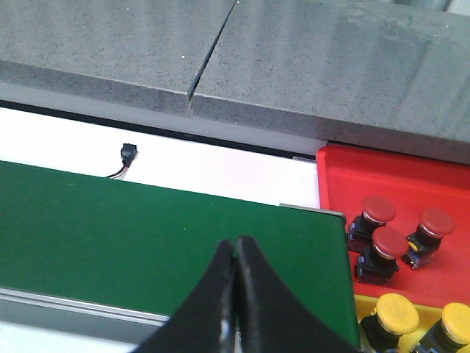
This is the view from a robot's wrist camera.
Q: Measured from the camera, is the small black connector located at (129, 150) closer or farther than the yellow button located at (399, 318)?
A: farther
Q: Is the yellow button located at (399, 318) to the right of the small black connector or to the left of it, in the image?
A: right
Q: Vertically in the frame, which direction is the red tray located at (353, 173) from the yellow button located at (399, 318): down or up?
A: up
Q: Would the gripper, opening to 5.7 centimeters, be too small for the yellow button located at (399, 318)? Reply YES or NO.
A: NO
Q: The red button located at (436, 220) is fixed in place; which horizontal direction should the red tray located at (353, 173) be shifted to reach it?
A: right
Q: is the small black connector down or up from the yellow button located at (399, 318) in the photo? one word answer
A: up
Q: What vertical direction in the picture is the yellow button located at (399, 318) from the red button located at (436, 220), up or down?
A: down
